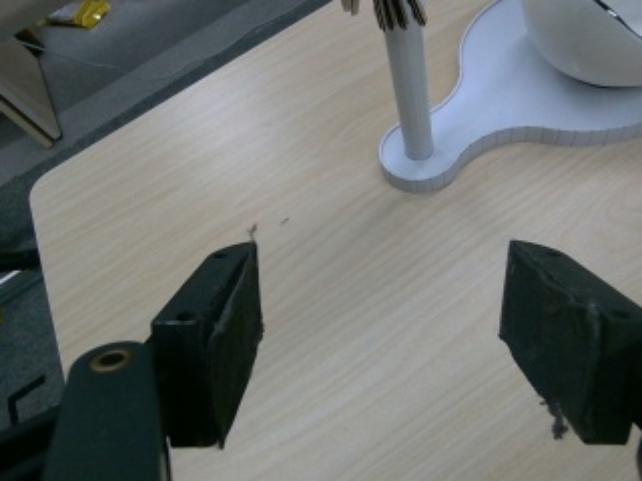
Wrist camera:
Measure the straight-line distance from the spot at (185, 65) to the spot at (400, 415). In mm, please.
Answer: Roughly 1686mm in a straight line.
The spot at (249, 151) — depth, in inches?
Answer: Looks like 14.9in.
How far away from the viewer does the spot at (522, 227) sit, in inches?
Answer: 10.9in or so.
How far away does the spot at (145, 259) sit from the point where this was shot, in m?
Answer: Roughly 0.349m from the viewpoint.
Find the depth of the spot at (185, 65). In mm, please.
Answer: Approximately 1650mm.
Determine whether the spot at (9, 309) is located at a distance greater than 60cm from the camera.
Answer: Yes.
